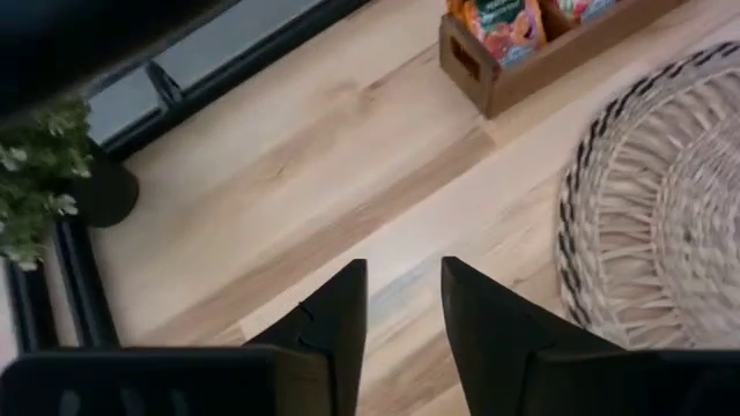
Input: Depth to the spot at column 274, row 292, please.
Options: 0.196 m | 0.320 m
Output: 0.320 m
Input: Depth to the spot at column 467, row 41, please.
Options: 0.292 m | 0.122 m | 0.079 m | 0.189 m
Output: 0.292 m
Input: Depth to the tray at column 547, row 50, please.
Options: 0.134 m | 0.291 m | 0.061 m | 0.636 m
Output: 0.291 m
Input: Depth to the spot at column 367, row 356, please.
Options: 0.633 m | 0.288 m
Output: 0.288 m
